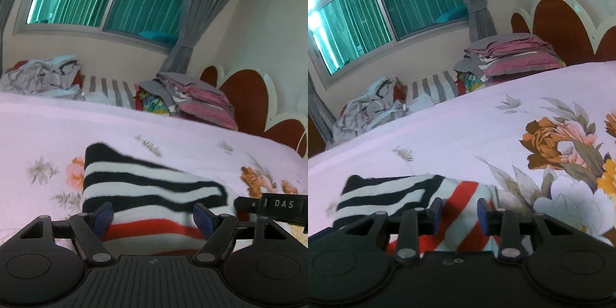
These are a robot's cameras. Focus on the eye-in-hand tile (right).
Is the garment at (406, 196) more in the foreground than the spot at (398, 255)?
No.
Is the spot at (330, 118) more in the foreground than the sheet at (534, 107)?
No.
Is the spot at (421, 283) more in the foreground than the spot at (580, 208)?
Yes.
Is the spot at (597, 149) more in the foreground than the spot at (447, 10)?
Yes.
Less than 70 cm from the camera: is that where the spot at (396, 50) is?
No.
